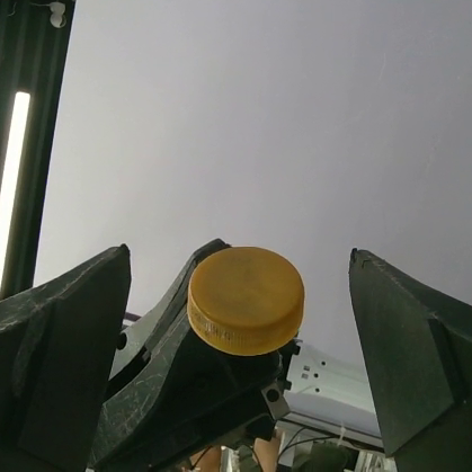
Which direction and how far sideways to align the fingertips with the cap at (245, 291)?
0.003m right
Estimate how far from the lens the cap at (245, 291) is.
roughly 0.141m
